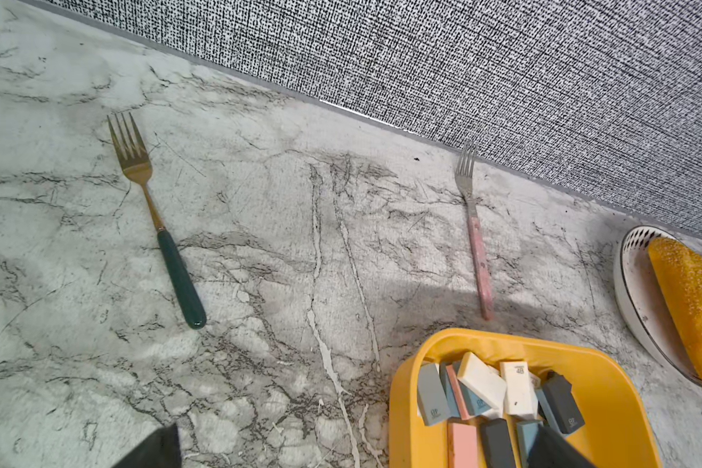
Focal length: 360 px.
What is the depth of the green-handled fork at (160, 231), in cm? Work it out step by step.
Physical size ≈ 20.3 cm
Opposite edges: (117, 113), (195, 328)
Size in pixels = √((195 − 117)² + (328 − 113)²) = 229 px
Depth = focal length × physical size ÷ size in pixels = 360 × 20.3 ÷ 229 = 31.9 cm
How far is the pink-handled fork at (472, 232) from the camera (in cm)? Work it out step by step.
Physical size ≈ 20.5 cm
Opposite edges: (462, 151), (484, 319)
Size in pixels = √((484 − 462)² + (319 − 151)²) = 169 px
Depth = focal length × physical size ÷ size in pixels = 360 × 20.5 ÷ 169 = 43.7 cm
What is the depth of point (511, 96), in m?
0.443
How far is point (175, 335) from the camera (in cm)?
27.5
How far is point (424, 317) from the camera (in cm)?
35.7
